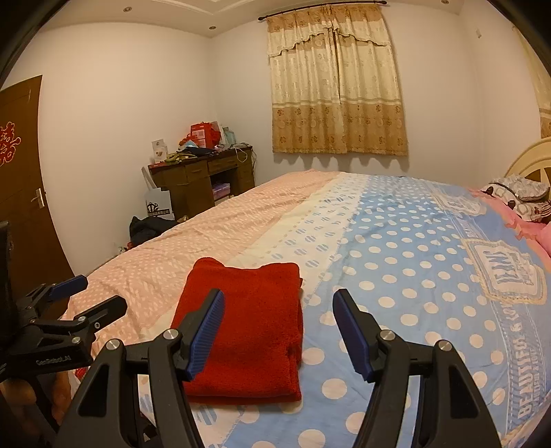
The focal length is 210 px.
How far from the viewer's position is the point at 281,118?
6.987ft

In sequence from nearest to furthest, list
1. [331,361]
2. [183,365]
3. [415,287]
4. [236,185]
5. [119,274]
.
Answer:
[183,365], [331,361], [415,287], [119,274], [236,185]

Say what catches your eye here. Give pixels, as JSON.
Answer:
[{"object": "brown door", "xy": [24, 179]}]

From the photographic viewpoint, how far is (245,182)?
2495mm

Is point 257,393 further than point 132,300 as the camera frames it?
No

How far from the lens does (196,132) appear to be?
2114mm

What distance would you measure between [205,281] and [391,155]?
85.72 inches

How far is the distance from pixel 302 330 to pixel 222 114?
291.6cm

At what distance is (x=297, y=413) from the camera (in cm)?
18.4

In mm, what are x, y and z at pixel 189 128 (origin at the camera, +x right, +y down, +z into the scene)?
(-1078, -1323, 2189)

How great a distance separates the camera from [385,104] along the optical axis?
1.595m

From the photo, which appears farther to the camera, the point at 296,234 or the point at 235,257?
the point at 296,234

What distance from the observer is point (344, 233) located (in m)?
0.582

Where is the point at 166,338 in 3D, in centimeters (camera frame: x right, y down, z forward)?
(-4.6, 4.2, 7.2)

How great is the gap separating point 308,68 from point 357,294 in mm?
2361

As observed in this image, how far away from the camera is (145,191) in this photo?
1.852 m

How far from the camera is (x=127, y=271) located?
1.489 feet

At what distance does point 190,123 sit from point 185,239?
225.9 cm
